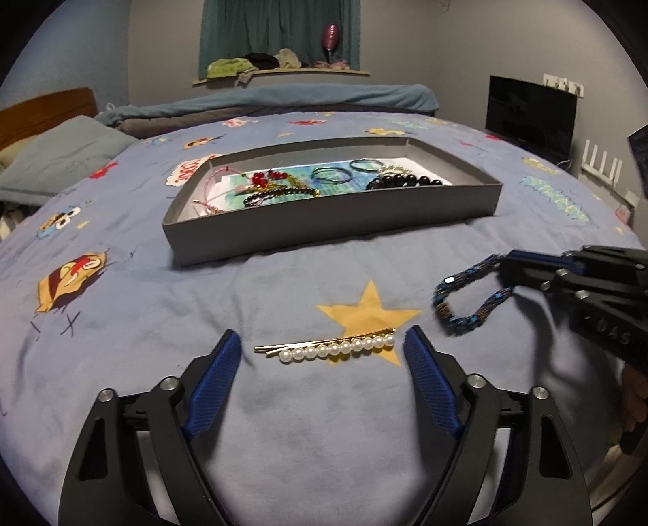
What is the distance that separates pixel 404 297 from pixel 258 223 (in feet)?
0.326

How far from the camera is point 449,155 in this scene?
255 mm

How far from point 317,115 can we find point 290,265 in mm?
903

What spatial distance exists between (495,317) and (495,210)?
5.85 inches

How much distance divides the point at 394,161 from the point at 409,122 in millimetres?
606

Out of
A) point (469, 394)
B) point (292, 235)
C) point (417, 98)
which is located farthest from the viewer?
point (417, 98)

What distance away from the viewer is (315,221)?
0.163 m

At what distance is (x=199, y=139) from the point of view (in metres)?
0.593

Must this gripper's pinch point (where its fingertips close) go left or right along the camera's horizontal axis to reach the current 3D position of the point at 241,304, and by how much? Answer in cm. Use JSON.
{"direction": "left", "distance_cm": 4.3}

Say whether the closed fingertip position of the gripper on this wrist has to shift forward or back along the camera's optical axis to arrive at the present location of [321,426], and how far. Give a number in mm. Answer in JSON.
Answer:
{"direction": "back", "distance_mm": 45}

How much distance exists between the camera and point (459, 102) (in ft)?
5.165

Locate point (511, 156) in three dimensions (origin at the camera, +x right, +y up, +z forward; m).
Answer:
(0.498, 0.293, 0.474)

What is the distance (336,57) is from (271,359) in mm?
2984

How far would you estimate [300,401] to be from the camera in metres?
0.093

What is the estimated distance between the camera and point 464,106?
1531 mm

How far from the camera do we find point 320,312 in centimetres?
12.5

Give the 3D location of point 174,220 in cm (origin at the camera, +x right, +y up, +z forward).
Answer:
(-11.5, 3.6, 16.6)

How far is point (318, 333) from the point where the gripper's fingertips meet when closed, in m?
0.015

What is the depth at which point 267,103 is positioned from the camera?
3.100 feet

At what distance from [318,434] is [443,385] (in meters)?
0.052

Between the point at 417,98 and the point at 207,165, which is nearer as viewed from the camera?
the point at 207,165

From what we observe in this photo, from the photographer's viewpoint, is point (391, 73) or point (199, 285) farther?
point (391, 73)

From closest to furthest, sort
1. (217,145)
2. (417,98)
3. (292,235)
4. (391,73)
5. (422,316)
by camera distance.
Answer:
(422,316), (292,235), (217,145), (417,98), (391,73)

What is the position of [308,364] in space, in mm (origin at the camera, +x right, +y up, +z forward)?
(-7, -43, 105)

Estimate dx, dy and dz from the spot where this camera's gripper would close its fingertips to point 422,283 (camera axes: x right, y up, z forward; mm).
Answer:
(58, 25, 8)

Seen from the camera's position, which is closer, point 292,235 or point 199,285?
point 199,285

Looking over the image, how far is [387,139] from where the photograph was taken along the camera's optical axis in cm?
31.9
